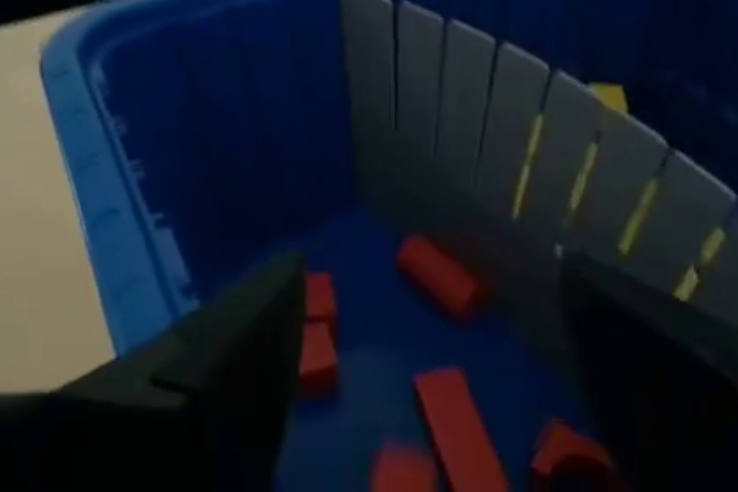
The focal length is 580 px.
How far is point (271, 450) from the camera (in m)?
0.084
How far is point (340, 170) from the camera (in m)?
0.408
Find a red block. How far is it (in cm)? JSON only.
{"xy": [466, 453], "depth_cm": 29.4}
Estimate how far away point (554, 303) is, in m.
0.312
